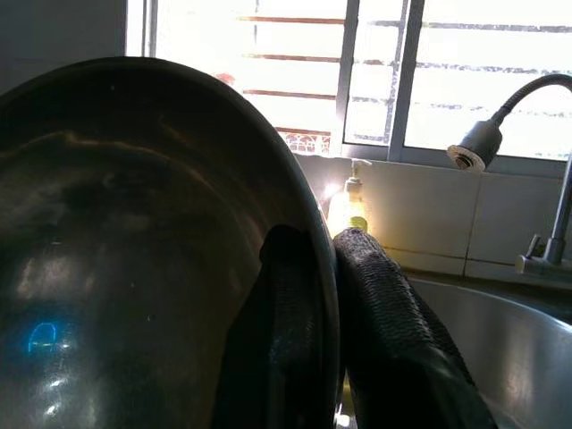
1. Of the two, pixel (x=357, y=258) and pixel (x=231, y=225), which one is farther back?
Pixel (x=231, y=225).
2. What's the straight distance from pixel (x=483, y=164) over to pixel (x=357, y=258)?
Approx. 394 millimetres.
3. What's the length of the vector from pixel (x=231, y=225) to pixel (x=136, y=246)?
Approx. 40 millimetres.
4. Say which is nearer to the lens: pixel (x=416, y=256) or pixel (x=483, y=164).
Pixel (x=483, y=164).
